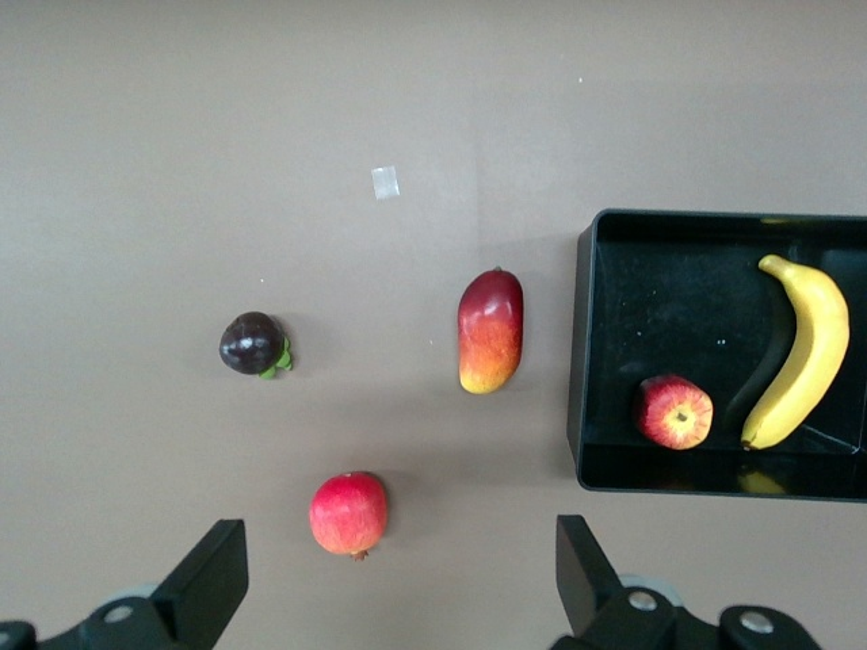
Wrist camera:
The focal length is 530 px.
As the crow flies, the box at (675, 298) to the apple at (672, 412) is 12.0cm.
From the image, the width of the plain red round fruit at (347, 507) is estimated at 7.6cm.
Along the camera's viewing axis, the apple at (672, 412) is 47.6cm out.
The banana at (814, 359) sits 48.3cm from the camera.
